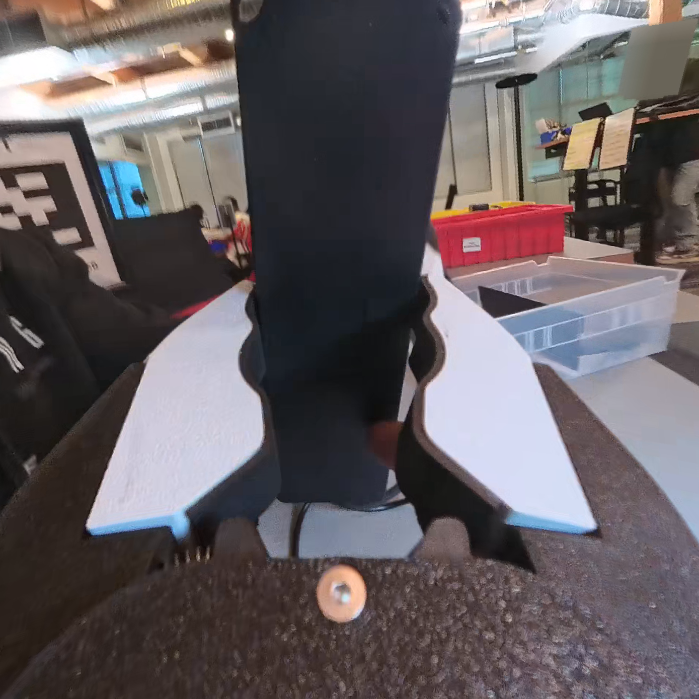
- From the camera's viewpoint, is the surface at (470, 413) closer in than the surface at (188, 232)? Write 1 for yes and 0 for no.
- 1
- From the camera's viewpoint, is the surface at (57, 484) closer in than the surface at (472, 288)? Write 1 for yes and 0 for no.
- 1
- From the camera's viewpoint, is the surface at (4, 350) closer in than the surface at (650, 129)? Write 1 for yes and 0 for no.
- 1
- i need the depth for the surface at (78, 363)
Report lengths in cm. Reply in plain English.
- 38.5 cm or so.
